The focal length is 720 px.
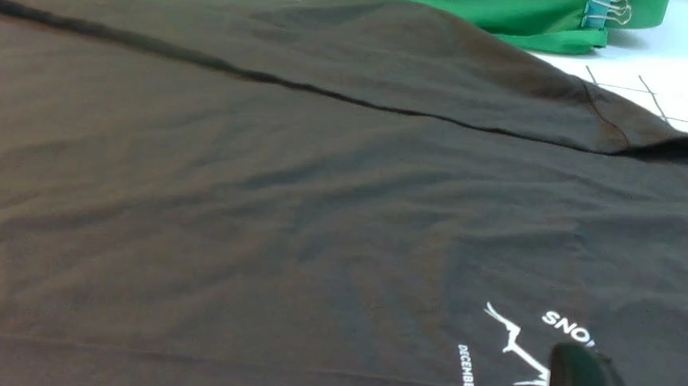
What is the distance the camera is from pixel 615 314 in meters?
0.357

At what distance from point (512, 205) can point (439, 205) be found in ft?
0.154

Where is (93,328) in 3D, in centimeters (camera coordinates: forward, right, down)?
(30.0, -10.0, 5.5)

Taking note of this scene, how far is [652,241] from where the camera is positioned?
416mm

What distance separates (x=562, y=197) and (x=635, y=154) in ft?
0.331

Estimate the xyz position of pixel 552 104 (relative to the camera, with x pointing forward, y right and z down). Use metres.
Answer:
(0.551, 0.161, -0.069)

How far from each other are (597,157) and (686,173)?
2.58 inches

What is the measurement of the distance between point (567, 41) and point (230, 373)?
0.478 m

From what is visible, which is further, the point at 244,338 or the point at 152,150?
the point at 152,150

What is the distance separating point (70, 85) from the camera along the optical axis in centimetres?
45.6

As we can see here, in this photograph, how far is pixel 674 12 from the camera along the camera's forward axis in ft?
2.712

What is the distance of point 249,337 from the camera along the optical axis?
1.010 ft

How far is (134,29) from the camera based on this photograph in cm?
51.8

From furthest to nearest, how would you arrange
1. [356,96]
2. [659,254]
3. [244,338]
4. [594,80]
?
[594,80], [356,96], [659,254], [244,338]

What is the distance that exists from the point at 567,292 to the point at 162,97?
0.271 meters

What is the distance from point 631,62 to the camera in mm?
659

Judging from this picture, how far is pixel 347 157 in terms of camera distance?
0.438 m

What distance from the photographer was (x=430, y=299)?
345 millimetres

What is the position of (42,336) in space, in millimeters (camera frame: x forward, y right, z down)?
(293, -116, 56)

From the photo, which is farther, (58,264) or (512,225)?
(512,225)

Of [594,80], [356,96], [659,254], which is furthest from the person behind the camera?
[594,80]

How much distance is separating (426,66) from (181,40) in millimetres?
184

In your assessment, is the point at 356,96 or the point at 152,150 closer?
the point at 152,150
